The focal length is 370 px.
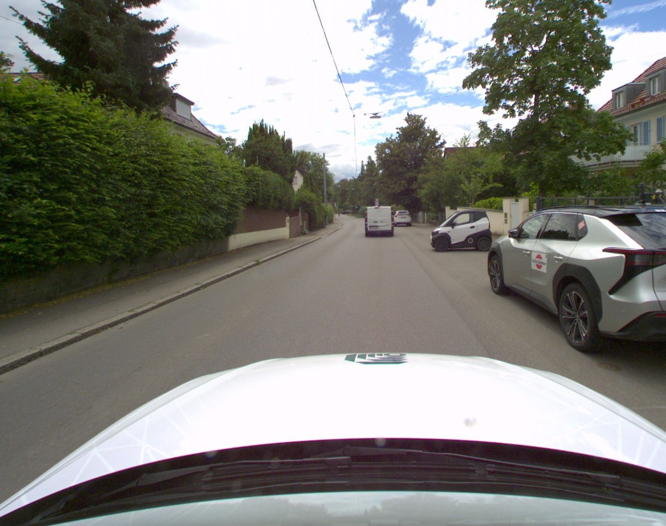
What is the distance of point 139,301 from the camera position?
7409 mm

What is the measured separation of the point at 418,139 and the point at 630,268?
48.9m

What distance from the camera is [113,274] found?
8729mm

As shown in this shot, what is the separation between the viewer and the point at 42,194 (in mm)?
6171

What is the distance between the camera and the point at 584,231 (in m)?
3.99

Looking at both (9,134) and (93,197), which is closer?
(9,134)

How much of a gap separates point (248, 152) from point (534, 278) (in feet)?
58.7

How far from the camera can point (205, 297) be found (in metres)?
7.97

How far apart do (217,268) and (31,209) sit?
18.4 feet

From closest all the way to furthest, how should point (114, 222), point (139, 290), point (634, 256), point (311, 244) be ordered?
point (634, 256) < point (114, 222) < point (139, 290) < point (311, 244)

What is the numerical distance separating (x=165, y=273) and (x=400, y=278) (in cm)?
604

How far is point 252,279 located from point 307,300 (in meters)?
3.13

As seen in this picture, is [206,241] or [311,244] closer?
[206,241]

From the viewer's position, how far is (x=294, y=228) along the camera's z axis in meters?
26.0

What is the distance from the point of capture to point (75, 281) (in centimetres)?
772

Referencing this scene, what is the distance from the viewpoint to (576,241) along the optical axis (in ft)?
13.5

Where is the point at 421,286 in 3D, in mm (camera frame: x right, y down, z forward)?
(1861, 468, 7697)

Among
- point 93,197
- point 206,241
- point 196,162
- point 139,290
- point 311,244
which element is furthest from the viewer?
point 311,244

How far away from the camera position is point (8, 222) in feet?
19.0

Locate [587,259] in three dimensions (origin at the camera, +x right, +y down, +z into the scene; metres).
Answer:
(2.71, -0.03, 3.73)

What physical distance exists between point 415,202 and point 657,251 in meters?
48.6

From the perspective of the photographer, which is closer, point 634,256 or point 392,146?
point 634,256

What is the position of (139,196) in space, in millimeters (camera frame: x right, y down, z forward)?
(-4021, -1421, 8187)
